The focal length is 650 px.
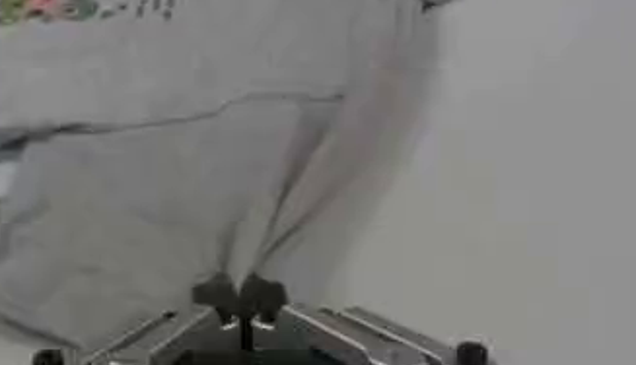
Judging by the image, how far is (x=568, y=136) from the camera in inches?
11.28

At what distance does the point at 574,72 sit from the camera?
0.316 meters

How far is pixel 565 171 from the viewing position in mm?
272

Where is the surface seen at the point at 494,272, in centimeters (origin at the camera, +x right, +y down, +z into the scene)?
(6.1, 3.2, 24.0)

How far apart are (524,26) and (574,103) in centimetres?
6.7

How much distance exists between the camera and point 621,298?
0.752 ft

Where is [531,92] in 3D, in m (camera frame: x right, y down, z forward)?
(0.096, -0.042, 0.310)

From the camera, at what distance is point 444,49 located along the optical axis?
0.340 meters

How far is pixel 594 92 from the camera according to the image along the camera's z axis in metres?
0.306

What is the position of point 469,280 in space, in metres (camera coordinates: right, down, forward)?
(0.052, 0.034, 0.238)

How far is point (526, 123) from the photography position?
0.968 ft

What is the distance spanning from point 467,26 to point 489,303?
0.176 m

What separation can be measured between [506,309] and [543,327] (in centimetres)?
1.2

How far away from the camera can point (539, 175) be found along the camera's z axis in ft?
0.894

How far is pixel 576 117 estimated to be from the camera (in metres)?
0.294
